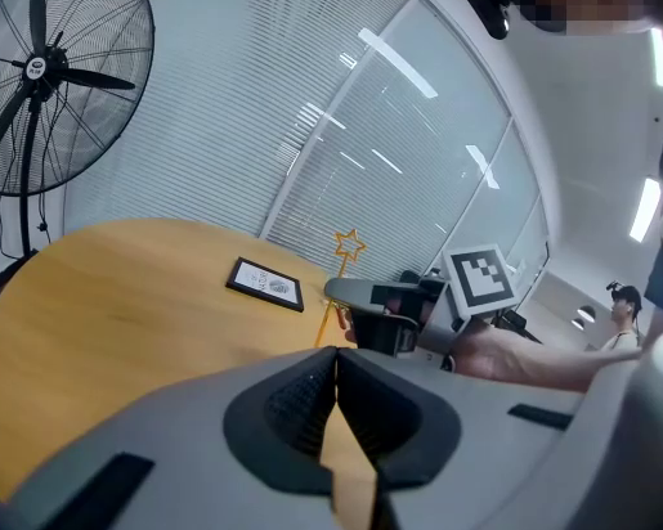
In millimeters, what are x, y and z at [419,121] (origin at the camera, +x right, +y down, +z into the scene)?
(462, -752, 820)

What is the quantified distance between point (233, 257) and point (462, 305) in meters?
0.586

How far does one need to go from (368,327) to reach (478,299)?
120 millimetres

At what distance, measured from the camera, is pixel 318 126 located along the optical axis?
721mm

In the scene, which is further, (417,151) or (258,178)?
(417,151)

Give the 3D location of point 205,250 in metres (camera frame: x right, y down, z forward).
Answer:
(-0.364, -0.040, 0.504)

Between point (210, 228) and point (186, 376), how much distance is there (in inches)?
22.33

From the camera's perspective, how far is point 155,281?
30.6 cm

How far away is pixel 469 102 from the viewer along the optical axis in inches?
32.04

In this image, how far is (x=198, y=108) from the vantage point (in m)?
0.553

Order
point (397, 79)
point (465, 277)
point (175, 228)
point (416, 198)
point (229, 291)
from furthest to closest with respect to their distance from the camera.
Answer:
point (416, 198), point (397, 79), point (175, 228), point (229, 291), point (465, 277)

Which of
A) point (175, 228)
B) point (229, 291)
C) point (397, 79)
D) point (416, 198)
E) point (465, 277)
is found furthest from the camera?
point (416, 198)

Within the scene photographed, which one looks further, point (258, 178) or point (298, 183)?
point (298, 183)

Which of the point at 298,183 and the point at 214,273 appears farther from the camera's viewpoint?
the point at 298,183

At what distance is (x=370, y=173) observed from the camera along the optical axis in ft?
2.923

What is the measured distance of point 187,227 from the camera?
0.550 meters

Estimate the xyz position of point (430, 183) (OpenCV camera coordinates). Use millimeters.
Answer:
(579, -473, 1003)

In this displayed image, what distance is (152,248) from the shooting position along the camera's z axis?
14.46 inches

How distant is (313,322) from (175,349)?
32.3cm

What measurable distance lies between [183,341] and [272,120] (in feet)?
2.734

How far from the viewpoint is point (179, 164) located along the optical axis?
0.630m

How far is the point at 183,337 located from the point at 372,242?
972 mm

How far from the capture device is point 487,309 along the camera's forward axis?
0.448ft
